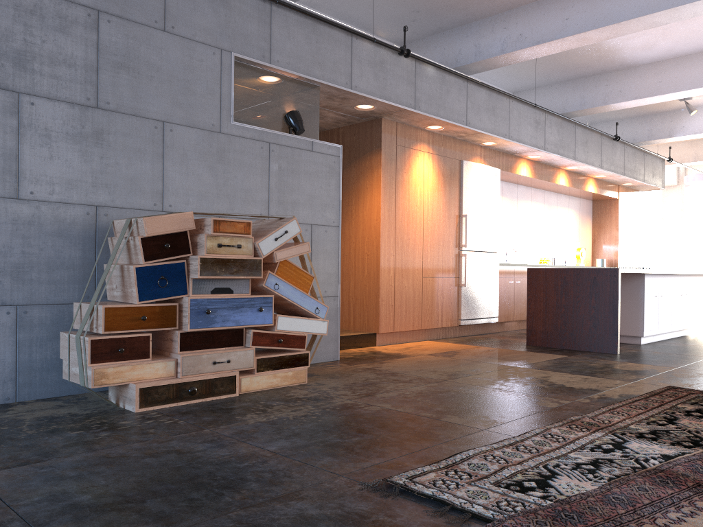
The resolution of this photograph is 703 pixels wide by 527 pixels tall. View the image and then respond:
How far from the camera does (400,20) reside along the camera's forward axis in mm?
7423

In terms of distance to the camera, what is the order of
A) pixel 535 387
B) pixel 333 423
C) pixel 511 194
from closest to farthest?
pixel 333 423, pixel 535 387, pixel 511 194

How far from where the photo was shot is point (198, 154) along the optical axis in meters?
4.92

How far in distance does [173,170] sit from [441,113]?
359 centimetres

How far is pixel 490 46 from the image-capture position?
7279 mm

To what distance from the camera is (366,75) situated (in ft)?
20.7

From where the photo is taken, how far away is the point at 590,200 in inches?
494

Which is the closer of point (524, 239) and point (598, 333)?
point (598, 333)

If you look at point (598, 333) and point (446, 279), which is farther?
point (446, 279)

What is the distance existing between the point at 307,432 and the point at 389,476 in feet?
2.69

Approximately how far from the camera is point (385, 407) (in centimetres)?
397

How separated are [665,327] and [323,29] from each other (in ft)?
19.3

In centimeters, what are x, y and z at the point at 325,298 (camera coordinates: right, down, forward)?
(-50, 21, 594)

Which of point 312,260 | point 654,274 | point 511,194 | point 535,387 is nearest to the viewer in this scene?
point 535,387

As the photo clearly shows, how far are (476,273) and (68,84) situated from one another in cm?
576

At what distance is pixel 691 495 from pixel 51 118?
4.30 meters

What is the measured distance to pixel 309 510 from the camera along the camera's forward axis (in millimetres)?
2236

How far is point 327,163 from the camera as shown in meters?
5.93

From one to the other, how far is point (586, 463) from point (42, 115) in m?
3.96

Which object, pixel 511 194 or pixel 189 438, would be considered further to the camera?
pixel 511 194

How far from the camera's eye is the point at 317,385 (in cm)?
468

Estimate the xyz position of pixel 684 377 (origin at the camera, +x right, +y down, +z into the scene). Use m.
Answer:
(2.66, 0.87, 5.27)

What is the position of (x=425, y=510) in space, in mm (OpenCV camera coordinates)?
(180, 864, 2243)
